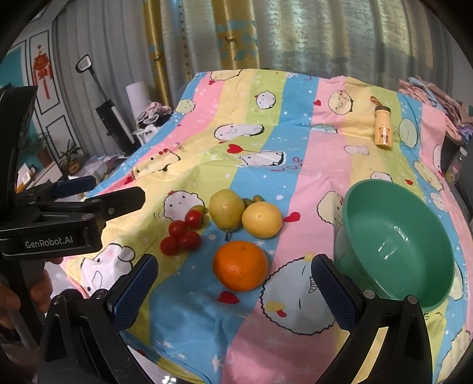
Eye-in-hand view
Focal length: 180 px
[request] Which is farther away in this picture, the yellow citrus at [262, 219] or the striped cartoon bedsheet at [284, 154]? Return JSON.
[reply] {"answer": "striped cartoon bedsheet"}
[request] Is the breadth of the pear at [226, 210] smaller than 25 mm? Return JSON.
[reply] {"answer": false}
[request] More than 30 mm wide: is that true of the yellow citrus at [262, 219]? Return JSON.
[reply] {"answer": true}
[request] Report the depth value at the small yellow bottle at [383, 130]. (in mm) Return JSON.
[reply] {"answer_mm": 403}
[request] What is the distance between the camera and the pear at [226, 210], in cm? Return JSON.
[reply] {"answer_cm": 26.6}
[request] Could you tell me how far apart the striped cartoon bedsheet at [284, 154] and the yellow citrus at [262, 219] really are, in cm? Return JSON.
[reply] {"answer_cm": 23.7}
